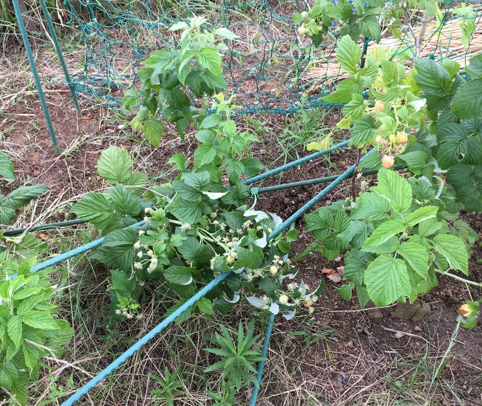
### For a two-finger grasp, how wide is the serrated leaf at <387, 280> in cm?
7.3 cm

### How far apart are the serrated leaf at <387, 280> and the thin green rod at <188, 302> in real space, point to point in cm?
38.7 cm

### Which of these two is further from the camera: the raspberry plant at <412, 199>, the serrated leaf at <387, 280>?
the raspberry plant

